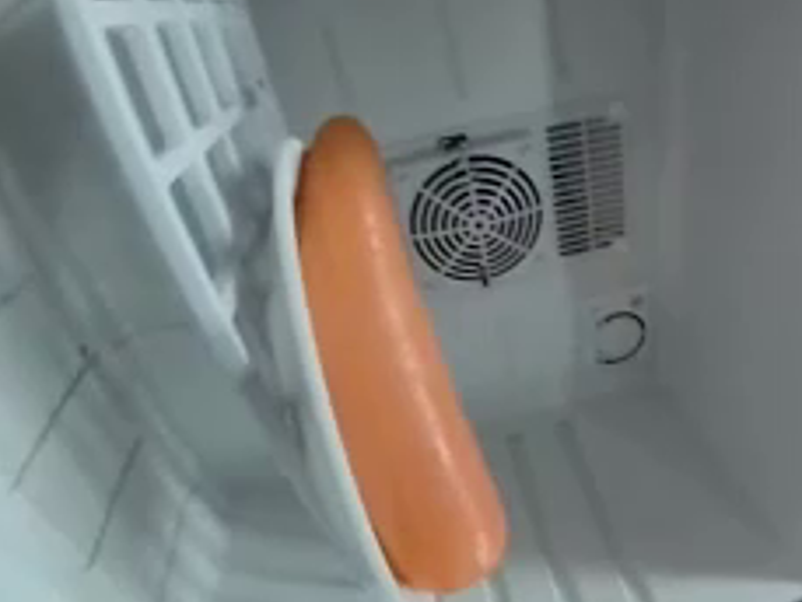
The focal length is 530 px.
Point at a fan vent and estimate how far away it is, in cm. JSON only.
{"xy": [474, 218], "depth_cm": 31.0}
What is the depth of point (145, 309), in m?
0.305
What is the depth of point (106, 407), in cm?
28.8
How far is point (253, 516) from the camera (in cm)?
38.6
